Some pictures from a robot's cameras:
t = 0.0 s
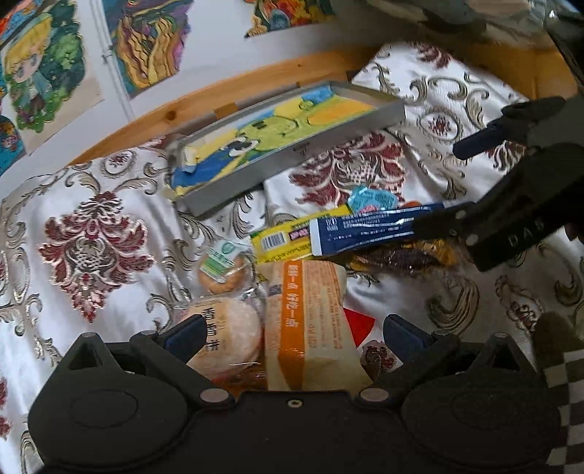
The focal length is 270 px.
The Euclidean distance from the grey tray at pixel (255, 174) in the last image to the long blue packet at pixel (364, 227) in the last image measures 16 cm.
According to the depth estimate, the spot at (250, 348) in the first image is 19 cm from the camera.
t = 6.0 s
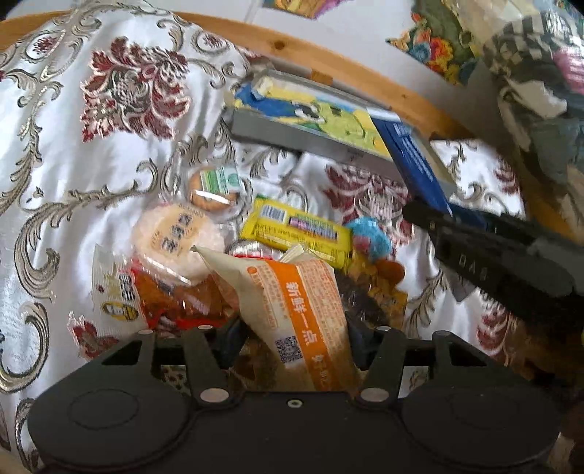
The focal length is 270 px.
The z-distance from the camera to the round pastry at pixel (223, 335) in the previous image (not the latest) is 20 cm.
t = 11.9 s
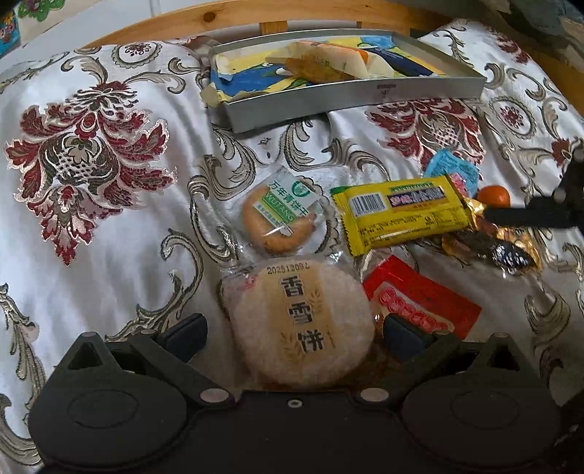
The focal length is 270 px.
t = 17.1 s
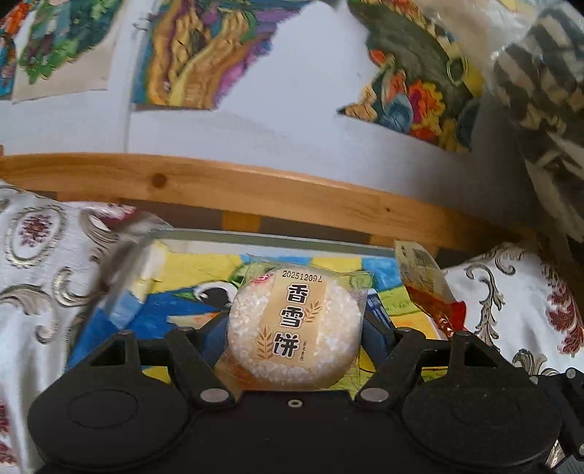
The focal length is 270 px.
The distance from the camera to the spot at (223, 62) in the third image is 34 cm.
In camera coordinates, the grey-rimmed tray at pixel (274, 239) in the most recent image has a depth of 33 cm.
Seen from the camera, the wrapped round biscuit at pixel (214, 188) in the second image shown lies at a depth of 24 cm.
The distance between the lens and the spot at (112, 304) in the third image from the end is 15 cm.
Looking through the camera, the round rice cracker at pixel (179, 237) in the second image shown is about 19 cm away.
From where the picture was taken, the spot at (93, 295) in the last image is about 20 cm away.
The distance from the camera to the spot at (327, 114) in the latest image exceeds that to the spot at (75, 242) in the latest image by 13 cm.
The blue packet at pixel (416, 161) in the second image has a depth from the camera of 20 cm.
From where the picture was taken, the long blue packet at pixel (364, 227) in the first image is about 24 cm away.
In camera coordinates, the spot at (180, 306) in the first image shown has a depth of 25 cm.
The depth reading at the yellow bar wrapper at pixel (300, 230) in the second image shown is 26 cm.
